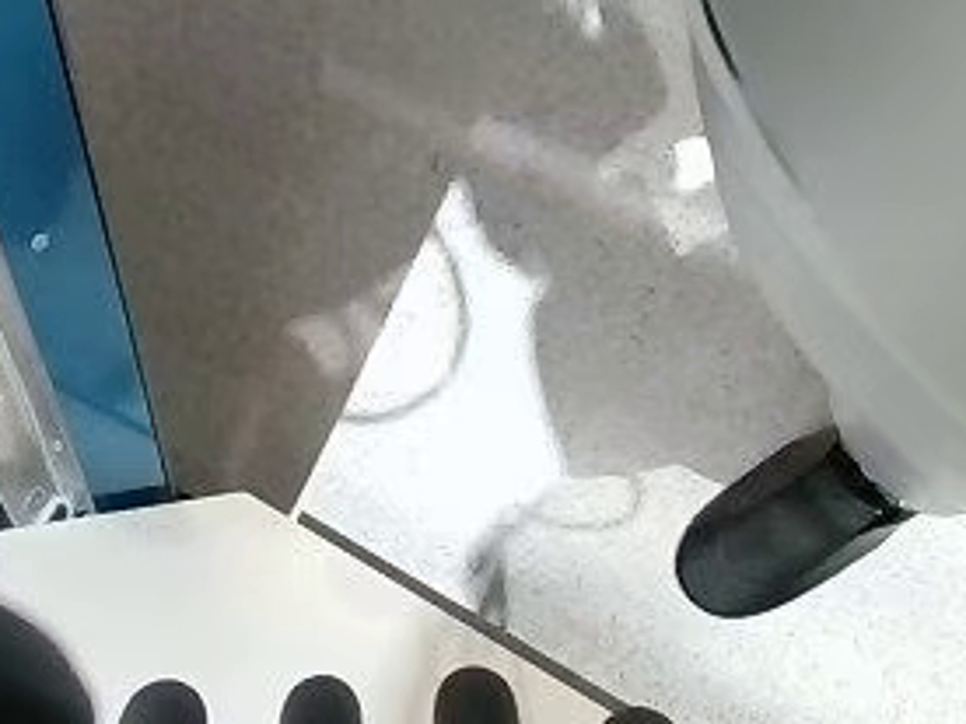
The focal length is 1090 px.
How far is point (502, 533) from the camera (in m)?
0.631
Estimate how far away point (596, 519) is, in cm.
61.5
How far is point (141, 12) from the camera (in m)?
0.699
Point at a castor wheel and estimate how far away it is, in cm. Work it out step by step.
Location: (799, 515)
Opposite edges: (742, 480), (818, 581)
Apparent span = √((818 - 742)² + (581 - 480)²) = 126 px
Real span ≈ 6.1 cm
Distance from the camera = focal length × real span / apparent span = 1090 × 6.1 / 126 = 52.8 cm
